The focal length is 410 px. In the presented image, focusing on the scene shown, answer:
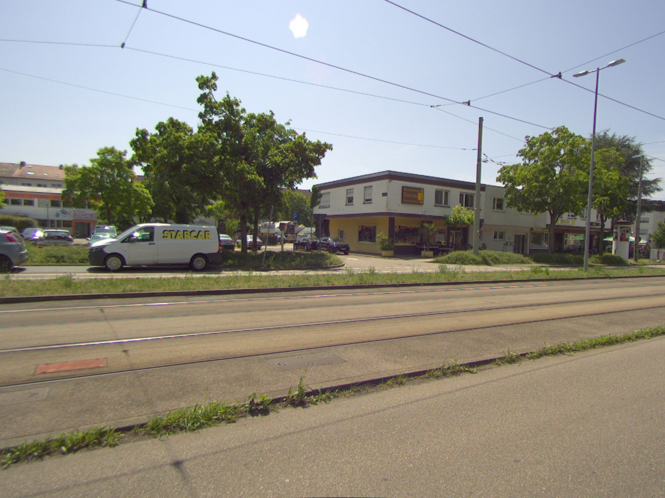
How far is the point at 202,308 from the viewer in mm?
8544

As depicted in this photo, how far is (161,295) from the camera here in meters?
9.73

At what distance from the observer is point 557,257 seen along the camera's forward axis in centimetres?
3415

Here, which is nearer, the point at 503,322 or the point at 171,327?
the point at 171,327

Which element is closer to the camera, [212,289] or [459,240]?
[212,289]

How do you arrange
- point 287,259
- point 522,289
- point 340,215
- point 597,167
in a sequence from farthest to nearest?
1. point 340,215
2. point 597,167
3. point 287,259
4. point 522,289

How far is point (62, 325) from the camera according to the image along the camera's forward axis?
692cm

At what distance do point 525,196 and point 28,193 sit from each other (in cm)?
7312

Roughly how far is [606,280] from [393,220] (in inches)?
857

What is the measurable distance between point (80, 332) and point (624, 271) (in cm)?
2359

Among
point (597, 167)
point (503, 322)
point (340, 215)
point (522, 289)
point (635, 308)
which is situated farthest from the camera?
point (340, 215)

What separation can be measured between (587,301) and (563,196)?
27.0 meters

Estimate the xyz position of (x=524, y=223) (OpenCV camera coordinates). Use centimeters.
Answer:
(2224, -279, 4670)

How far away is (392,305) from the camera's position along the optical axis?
9439 mm

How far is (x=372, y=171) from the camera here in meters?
35.9

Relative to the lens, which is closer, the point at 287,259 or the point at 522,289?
the point at 522,289

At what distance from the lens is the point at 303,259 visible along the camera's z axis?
21.3 m

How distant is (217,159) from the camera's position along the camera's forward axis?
22.4m

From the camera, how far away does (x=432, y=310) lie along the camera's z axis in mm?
9154

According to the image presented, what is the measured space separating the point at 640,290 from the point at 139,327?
51.5 feet

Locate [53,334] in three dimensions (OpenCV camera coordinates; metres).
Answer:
(-4.15, 1.22, 6.22)

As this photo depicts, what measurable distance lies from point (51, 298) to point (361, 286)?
7.73 metres

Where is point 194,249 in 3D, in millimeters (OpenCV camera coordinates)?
(-5882, 25, 17699)
